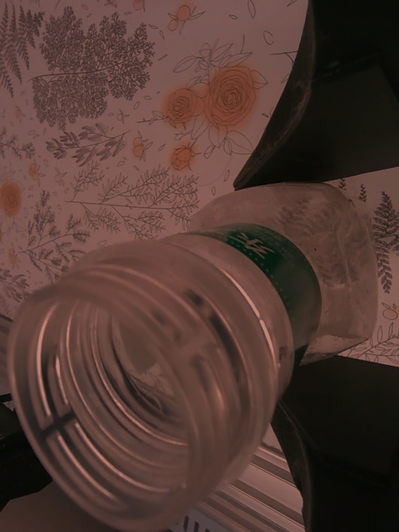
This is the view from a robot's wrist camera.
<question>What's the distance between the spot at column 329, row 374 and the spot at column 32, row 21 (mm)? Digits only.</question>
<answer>413</answer>
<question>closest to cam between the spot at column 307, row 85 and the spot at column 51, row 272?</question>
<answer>spot at column 307, row 85</answer>
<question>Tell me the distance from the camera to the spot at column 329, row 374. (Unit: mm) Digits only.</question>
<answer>109</answer>
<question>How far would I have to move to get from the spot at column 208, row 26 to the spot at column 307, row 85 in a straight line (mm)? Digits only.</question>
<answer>218</answer>
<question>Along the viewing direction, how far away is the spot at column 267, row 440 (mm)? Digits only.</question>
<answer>254</answer>
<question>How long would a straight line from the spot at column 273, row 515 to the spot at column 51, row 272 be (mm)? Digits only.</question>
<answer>309</answer>
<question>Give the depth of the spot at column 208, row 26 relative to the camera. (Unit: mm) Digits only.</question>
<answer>238</answer>
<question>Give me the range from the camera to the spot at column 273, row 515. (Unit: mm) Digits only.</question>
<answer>260</answer>
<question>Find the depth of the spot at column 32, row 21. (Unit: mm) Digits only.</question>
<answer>326</answer>
